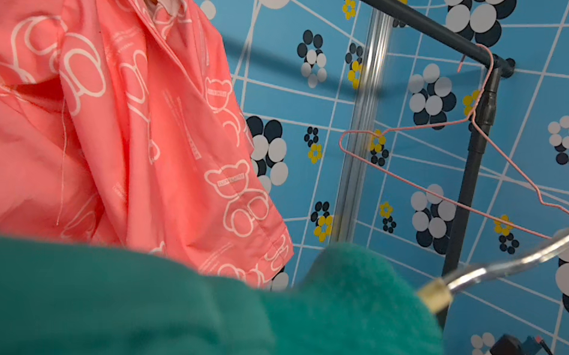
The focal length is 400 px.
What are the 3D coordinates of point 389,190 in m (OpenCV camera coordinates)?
(0.224, 0.023, 0.819)

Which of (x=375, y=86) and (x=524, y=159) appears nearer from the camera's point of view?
(x=524, y=159)

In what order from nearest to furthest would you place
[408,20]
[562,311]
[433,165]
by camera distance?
[408,20]
[562,311]
[433,165]

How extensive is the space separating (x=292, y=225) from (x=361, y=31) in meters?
0.404

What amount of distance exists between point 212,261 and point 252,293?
0.253 meters

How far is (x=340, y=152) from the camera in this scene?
2.813 ft

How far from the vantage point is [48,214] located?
0.249 m

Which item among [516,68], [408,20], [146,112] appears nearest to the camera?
[146,112]

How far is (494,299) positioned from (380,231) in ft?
0.819

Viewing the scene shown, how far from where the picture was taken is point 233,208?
30.8 cm

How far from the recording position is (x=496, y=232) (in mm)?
653

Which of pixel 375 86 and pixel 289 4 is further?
pixel 375 86

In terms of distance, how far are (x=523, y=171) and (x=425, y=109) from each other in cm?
21.5

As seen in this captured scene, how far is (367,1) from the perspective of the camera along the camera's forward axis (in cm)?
43.2

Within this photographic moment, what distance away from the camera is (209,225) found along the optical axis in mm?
307

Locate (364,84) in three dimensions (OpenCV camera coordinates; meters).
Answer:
(0.177, -0.189, 0.849)

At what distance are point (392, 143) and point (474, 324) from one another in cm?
35.1

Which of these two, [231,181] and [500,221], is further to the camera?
[500,221]

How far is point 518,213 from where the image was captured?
0.625 m

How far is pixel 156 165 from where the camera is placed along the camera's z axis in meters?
0.285

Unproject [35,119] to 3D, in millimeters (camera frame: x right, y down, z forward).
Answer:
(-131, -30, 227)

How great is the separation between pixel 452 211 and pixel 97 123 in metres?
0.639

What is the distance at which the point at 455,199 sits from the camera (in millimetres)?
708
